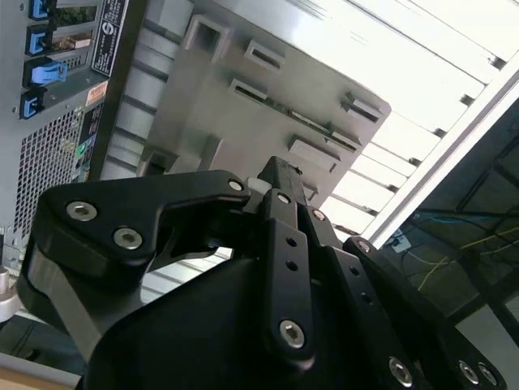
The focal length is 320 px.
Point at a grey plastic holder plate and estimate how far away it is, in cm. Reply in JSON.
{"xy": [242, 89], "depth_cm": 30.8}
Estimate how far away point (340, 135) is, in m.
0.32
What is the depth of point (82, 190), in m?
0.08
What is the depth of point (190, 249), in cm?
11.0
